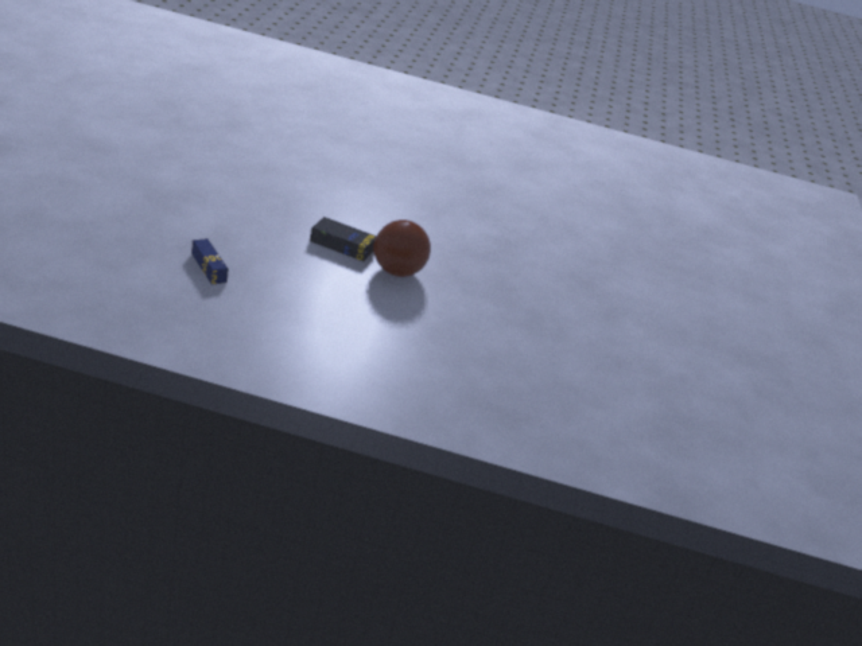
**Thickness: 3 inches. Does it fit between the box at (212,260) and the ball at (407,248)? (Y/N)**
Y

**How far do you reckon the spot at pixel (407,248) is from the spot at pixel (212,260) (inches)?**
7 inches

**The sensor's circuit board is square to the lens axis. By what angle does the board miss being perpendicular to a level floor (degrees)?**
34°

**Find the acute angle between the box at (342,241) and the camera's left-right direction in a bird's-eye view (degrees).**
21°

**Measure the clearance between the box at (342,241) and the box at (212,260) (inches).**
4 inches

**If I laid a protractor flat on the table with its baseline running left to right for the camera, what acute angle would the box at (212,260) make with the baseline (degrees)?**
60°

